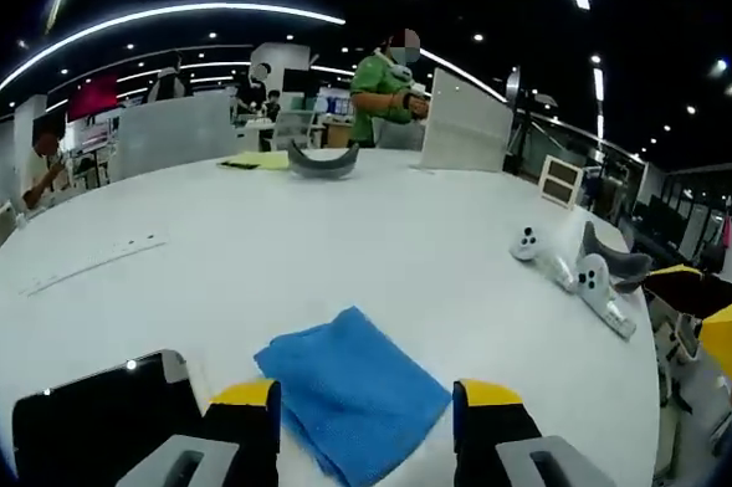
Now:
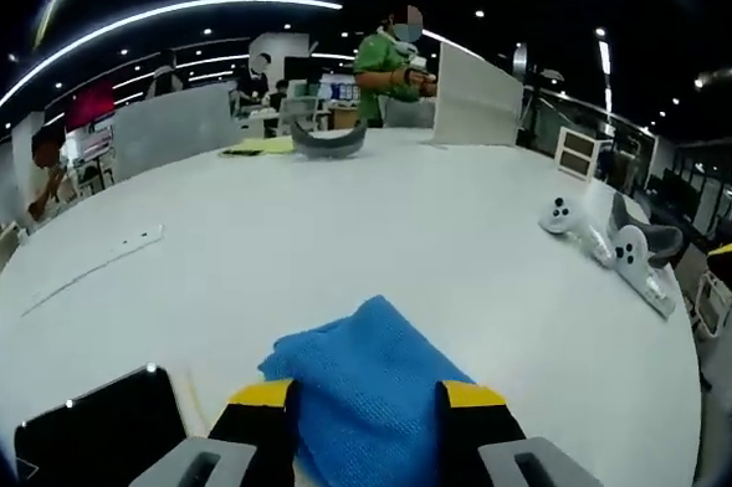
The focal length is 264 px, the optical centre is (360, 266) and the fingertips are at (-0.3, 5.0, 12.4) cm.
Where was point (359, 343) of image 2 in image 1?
[338, 346]
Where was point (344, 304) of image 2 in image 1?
[328, 311]
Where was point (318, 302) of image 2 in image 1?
[307, 308]
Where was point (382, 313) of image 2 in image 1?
[356, 322]
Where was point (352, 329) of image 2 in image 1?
[331, 334]
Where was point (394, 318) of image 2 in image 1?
[367, 327]
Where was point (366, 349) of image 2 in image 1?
[344, 352]
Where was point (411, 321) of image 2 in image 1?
[382, 329]
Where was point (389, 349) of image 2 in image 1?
[364, 353]
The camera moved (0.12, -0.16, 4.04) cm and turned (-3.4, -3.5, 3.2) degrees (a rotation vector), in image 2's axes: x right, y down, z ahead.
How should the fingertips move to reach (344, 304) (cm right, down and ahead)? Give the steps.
In image 1: (328, 311)
Lens distortion: small
Corrected for the turn = (328, 311) rotated by (3.4, 3.5, -3.2) degrees = (347, 296)
Shift in y = 296 - 304 = -8 px, too small to triangulate
Depth by eye ~ 17.8 cm
Right of the camera = (x - centre x) * depth / focal length = (344 - 360) * 17.8 / 264 = -1.1 cm
Down from the camera = (y - centre y) * depth / focal length = (304 - 266) * 17.8 / 264 = 2.6 cm
From the fingertips = (right, down, depth) - fingertips = (-1.1, 2.6, 17.8) - (-0.3, 5.0, 12.4) = (-0.8, -2.4, 5.4) cm
Between the fingers? no
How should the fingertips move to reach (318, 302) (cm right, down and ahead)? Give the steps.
In image 1: (307, 308)
Lens distortion: too large to triangulate
Depth by eye ~ 17.9 cm
Right of the camera = (x - centre x) * depth / focal length = (318 - 360) * 17.9 / 264 = -2.8 cm
Down from the camera = (y - centre y) * depth / focal length = (302 - 266) * 17.9 / 264 = 2.4 cm
From the fingertips = (right, down, depth) - fingertips = (-2.8, 2.4, 17.9) - (-0.3, 5.0, 12.4) = (-2.5, -2.6, 5.5) cm
Between the fingers? no
